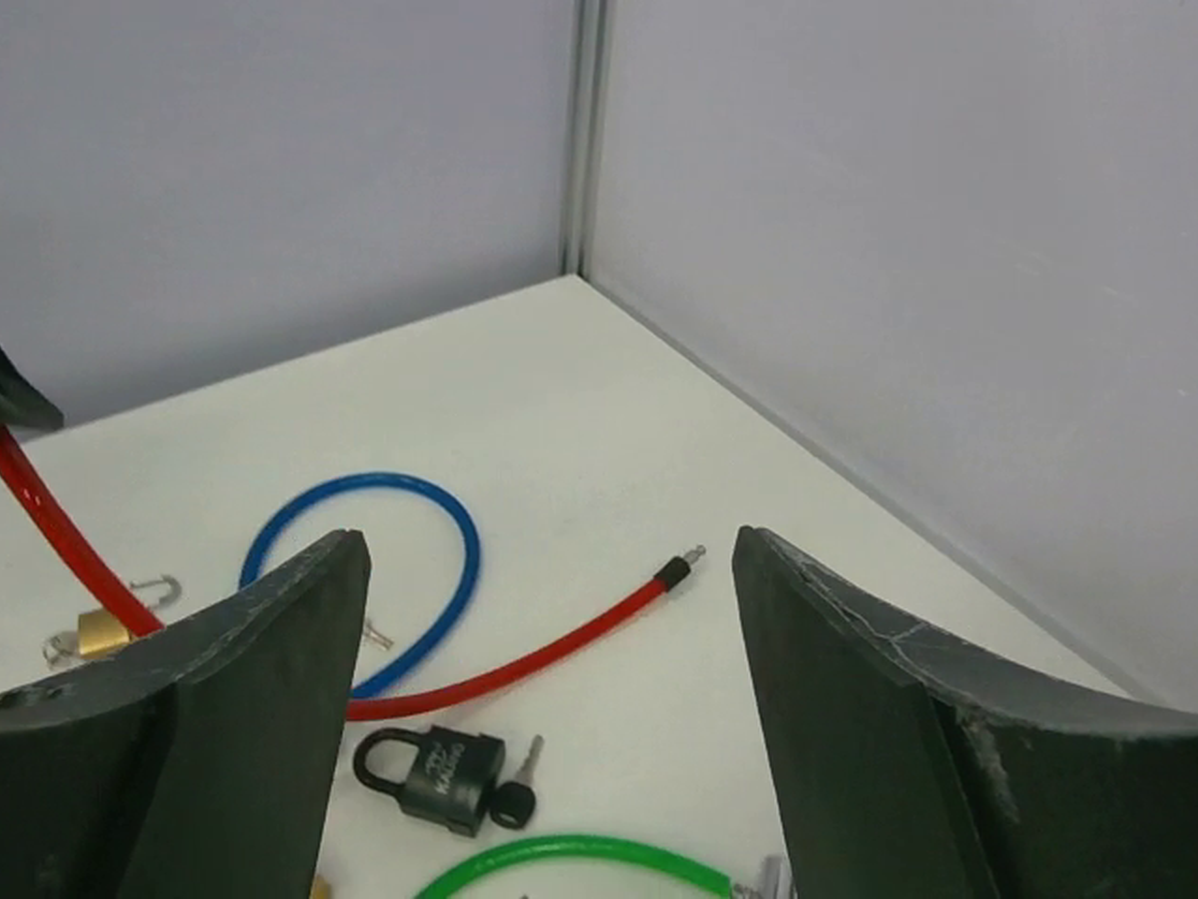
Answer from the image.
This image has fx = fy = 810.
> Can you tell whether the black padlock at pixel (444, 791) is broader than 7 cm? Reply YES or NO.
NO.
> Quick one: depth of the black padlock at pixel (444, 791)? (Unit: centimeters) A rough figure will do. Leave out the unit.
47
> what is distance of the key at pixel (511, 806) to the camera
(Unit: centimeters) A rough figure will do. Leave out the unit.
48
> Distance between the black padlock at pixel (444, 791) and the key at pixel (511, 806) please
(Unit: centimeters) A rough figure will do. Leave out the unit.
4
